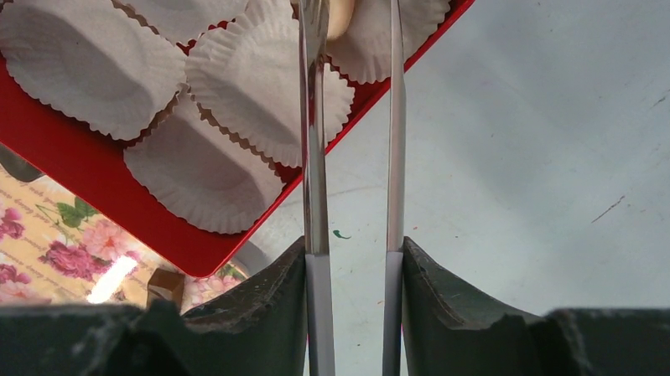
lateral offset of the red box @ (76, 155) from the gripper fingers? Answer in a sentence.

The lateral offset of the red box from the gripper fingertips is 14.8 cm to the left.

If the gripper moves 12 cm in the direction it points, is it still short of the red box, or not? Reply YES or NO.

NO

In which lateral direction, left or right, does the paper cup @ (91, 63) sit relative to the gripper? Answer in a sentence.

The paper cup @ (91, 63) is positioned to the gripper's left.

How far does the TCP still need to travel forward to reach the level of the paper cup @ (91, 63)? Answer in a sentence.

The axial distance from the jaws to the paper cup @ (91, 63) is 11.1 cm.

